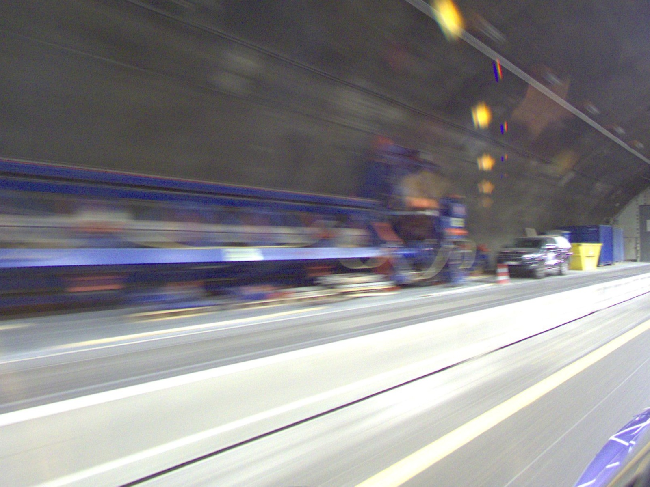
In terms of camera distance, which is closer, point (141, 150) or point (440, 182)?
point (141, 150)

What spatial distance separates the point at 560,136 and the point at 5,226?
74.3 feet

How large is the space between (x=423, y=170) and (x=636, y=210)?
1335 inches

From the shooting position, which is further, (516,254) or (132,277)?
(516,254)

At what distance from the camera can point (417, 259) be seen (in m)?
13.2

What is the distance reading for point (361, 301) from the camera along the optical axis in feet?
32.7

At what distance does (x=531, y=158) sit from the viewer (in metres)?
21.1

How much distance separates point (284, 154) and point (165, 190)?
184 inches

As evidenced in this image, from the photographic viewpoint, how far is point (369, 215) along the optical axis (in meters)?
12.4

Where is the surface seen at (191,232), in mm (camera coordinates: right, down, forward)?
(-2843, -217, 8420)

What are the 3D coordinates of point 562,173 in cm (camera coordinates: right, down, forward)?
(1418, -403, 2506)

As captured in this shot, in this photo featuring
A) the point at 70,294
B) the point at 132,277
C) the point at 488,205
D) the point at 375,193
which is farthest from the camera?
the point at 488,205

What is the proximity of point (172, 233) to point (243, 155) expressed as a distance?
3.80 m

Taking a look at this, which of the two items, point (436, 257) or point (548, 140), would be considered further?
point (548, 140)

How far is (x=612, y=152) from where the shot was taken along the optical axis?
25.9 metres

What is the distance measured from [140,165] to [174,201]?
203cm

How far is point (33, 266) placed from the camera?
19.9 ft

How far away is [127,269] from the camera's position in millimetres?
7640

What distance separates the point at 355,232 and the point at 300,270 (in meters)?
1.98

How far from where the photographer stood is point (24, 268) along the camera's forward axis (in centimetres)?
610

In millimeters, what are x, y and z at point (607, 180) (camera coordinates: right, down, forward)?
(20316, -4373, 30472)

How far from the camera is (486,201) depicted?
2154cm

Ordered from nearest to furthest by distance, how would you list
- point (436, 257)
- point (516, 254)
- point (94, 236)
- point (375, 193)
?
point (94, 236)
point (375, 193)
point (436, 257)
point (516, 254)
